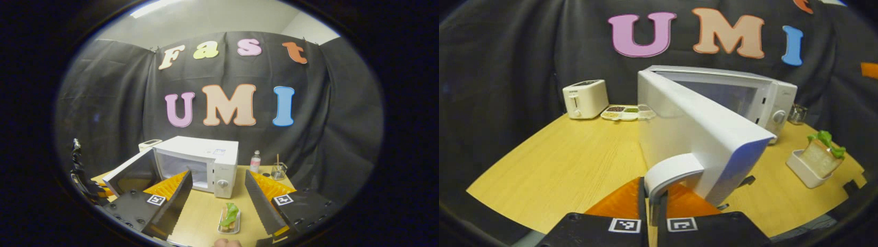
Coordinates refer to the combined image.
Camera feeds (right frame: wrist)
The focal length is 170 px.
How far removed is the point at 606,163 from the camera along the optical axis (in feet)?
1.289

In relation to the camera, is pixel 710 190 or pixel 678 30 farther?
pixel 678 30

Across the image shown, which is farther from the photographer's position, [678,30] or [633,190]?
[678,30]

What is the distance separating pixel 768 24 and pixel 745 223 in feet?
2.952

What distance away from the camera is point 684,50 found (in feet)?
2.201

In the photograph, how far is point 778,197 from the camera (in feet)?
0.893

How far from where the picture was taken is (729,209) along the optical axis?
0.268 metres

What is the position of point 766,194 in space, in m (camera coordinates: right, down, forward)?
(0.240, 0.180, 0.289)

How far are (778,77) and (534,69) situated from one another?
3.904 feet

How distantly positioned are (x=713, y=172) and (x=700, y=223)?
41mm

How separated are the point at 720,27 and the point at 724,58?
0.536 feet

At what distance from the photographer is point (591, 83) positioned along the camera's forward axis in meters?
0.608

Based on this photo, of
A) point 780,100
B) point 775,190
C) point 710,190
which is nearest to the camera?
point 710,190

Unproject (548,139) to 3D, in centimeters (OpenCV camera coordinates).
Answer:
(-34.6, 6.2, 45.4)

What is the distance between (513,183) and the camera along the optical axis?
0.831 feet

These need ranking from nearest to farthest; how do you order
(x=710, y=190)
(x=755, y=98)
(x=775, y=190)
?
(x=710, y=190)
(x=775, y=190)
(x=755, y=98)

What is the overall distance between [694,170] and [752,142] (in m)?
0.045

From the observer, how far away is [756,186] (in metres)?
0.317

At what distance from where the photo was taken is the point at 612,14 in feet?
1.974

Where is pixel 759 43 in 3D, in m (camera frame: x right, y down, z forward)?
(0.478, -0.413, 0.607)

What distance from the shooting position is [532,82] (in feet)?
2.006

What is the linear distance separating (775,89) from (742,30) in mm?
432

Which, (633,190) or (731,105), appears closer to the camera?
(633,190)
